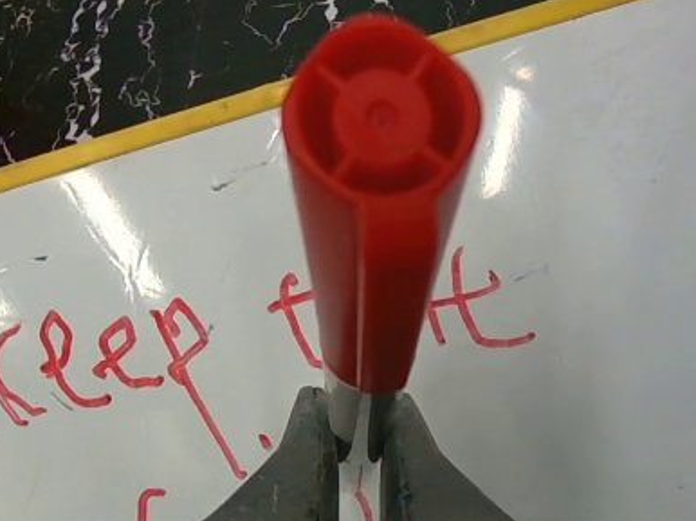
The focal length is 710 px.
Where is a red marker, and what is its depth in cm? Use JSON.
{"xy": [375, 190], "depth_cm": 5.4}
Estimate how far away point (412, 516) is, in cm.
8.6
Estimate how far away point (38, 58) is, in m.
0.501
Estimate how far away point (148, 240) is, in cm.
18.6
